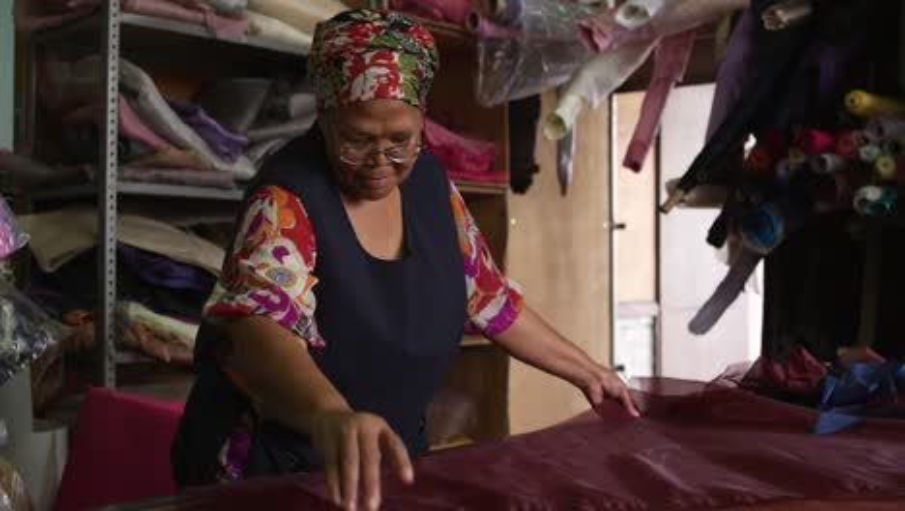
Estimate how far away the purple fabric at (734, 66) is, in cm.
208.8
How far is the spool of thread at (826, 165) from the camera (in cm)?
183.9
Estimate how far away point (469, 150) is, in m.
2.777
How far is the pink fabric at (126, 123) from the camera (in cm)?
218.9
